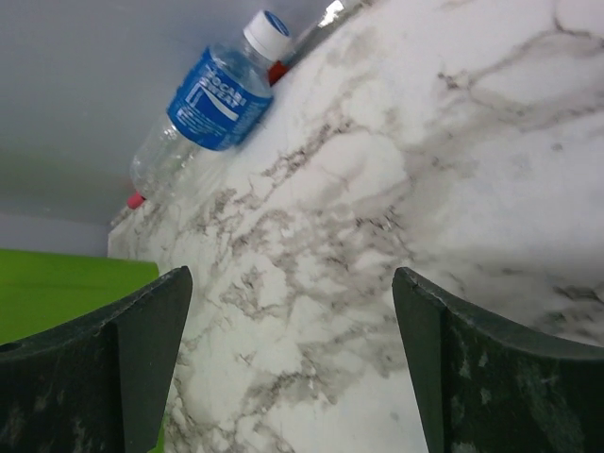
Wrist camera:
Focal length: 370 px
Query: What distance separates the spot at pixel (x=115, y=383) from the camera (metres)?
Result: 0.09 m
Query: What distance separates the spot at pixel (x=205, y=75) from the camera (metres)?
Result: 0.28 m
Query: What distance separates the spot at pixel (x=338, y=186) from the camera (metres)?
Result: 0.24 m
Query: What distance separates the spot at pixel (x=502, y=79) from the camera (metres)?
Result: 0.17 m
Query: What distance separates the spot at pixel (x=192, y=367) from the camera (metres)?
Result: 0.37 m
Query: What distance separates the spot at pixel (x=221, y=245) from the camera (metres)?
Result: 0.35 m
